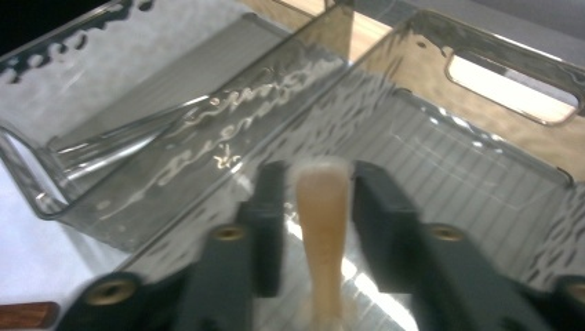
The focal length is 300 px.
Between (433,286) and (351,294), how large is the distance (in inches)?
5.27

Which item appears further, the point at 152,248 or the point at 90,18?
the point at 90,18

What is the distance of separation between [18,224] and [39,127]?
0.272ft

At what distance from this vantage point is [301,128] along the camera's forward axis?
0.184 metres

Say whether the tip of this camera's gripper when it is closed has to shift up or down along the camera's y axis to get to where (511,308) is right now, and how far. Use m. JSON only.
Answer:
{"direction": "down", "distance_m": 0.018}

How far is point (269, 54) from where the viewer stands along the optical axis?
198 millimetres

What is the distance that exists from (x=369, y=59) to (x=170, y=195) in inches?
6.38

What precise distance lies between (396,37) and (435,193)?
0.116 metres

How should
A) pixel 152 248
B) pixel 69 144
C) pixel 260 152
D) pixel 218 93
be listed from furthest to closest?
pixel 69 144
pixel 218 93
pixel 260 152
pixel 152 248

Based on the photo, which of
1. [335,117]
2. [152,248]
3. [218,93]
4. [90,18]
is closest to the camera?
[152,248]

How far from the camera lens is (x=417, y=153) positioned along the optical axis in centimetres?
23.6

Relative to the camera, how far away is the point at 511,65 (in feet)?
0.640

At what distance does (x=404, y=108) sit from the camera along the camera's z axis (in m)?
0.260

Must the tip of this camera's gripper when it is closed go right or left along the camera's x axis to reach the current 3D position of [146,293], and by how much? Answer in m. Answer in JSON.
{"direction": "left", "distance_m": 0.040}

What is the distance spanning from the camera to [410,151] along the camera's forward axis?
23.8 cm

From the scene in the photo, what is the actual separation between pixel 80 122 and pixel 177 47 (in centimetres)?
11.9

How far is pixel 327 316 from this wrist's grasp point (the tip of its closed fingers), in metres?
0.104

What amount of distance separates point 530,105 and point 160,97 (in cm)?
30.6

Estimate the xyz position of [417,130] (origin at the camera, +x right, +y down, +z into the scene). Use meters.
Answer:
(0.104, -0.029, 0.248)

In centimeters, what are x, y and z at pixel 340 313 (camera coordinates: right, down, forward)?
(2.8, 8.8, 17.7)

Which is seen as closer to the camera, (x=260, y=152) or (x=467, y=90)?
(x=260, y=152)

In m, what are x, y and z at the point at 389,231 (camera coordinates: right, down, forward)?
(0.026, 0.017, 0.079)

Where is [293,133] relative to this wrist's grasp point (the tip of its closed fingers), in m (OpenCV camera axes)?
(-0.008, -0.026, 0.067)

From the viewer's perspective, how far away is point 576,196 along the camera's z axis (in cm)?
20.5

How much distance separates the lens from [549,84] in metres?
0.188

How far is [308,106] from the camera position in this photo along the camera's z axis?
0.176 m

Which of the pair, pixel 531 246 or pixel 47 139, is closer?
pixel 531 246
